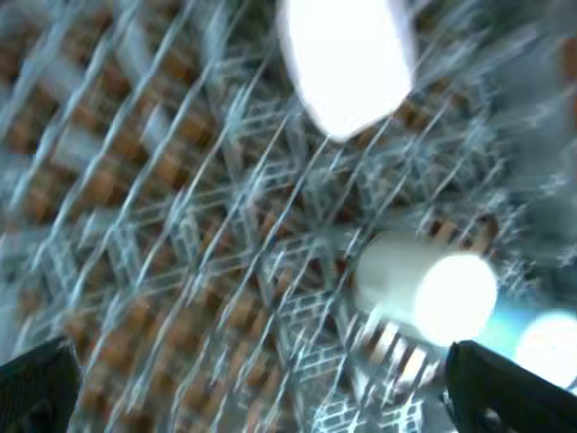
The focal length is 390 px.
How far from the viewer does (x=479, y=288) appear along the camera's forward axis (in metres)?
0.264

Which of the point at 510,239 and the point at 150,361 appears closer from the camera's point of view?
the point at 150,361

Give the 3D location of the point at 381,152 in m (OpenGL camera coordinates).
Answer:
(0.081, 0.057, -0.348)

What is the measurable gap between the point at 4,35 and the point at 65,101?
65mm

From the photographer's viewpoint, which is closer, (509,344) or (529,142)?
(509,344)

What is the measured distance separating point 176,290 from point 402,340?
0.676 feet

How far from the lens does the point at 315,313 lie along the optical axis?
339 millimetres

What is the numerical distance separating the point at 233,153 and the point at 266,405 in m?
0.217

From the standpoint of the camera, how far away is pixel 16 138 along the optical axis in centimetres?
28.5

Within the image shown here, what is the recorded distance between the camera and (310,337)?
13.33 inches

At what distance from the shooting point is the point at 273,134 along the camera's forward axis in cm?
32.8

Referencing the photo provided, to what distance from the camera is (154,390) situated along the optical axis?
1.021 ft

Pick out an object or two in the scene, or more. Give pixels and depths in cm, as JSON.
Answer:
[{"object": "white cup", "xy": [424, 289], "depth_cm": 25.6}]

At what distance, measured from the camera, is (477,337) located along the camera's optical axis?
30.1 centimetres

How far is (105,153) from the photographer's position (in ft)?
0.986

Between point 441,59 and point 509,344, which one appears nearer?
point 509,344

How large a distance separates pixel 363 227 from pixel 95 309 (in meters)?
0.232

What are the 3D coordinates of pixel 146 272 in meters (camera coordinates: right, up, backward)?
(-0.115, -0.045, -0.308)
